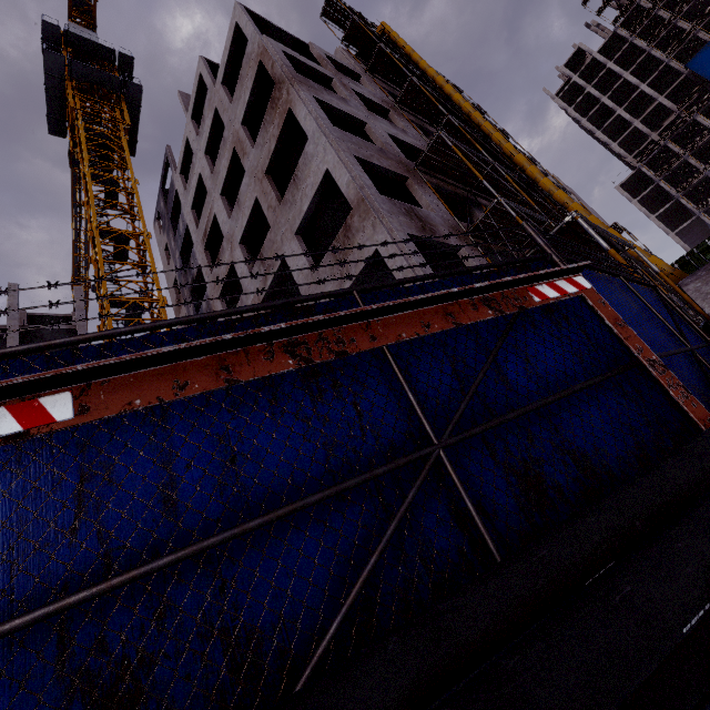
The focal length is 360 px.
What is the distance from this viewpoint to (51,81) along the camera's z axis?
24312 mm

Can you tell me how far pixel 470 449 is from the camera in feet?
6.48

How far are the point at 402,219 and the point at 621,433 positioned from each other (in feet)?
32.4

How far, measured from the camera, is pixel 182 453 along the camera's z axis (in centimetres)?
165

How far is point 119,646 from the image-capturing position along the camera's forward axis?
4.08 ft

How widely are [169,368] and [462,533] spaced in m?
1.56

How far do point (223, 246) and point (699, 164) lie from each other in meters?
69.9

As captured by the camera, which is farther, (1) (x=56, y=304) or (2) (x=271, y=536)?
(1) (x=56, y=304)

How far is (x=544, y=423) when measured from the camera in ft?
7.30

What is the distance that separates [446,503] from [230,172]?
21.6 metres

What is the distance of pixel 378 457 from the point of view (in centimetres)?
186

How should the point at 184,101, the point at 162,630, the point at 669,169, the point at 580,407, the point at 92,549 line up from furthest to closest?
the point at 669,169 > the point at 184,101 > the point at 580,407 > the point at 92,549 > the point at 162,630

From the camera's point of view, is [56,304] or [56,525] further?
[56,304]

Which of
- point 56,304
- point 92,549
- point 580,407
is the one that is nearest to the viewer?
point 92,549

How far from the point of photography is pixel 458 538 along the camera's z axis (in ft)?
5.68

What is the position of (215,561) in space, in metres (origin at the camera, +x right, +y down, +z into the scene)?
(-0.57, 0.85, 1.46)

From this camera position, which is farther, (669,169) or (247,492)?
(669,169)

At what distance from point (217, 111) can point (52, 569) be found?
2469cm

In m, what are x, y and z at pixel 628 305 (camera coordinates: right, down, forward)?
(2.94, -0.53, 3.82)

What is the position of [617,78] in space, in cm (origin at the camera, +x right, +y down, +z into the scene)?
(4864, -5131, 6581)

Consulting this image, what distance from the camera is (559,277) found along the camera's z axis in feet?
8.13

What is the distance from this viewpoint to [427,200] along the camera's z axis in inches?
532

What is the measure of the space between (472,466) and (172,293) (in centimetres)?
3176
